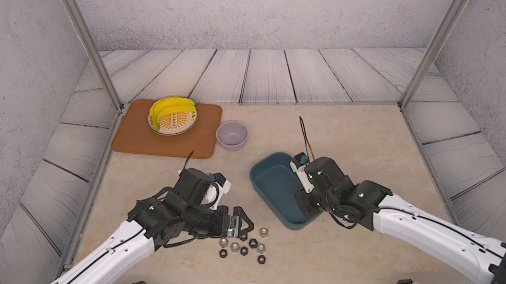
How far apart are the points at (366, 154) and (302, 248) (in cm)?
42.6
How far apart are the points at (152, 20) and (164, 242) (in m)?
0.730
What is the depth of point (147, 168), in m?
1.048
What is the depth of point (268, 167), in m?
1.008
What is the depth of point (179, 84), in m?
1.199
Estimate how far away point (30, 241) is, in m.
0.767
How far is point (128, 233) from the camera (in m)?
0.506
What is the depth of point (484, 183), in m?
0.864
